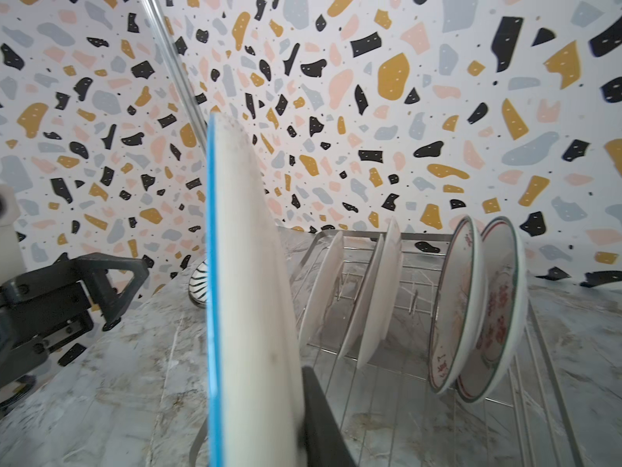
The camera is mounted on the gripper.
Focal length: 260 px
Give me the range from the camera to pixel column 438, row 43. 0.414 m.
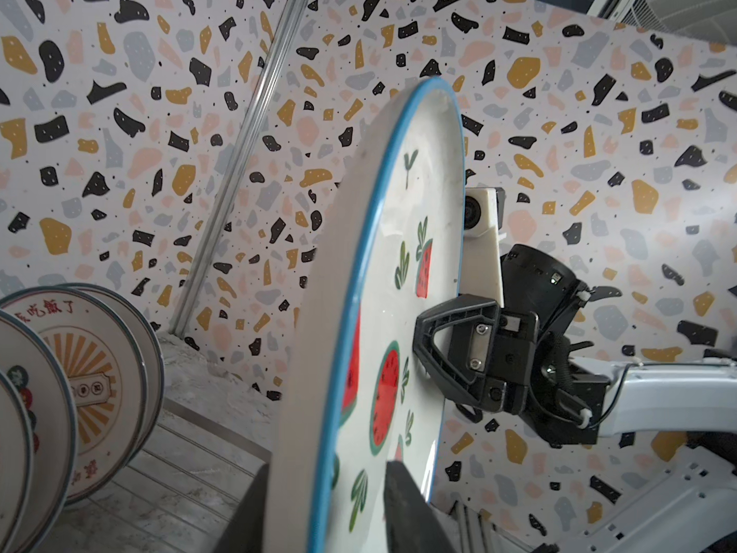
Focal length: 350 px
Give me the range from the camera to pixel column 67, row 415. 0.238 m.
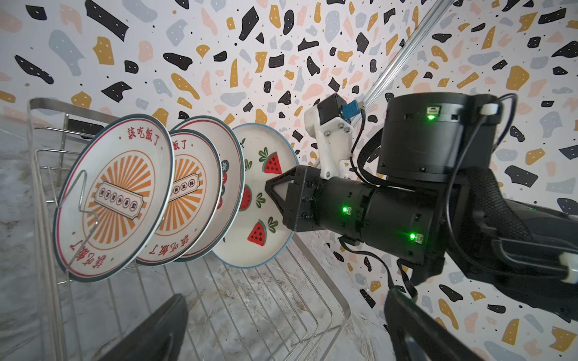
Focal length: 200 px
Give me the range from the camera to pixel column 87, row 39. 0.332 m.
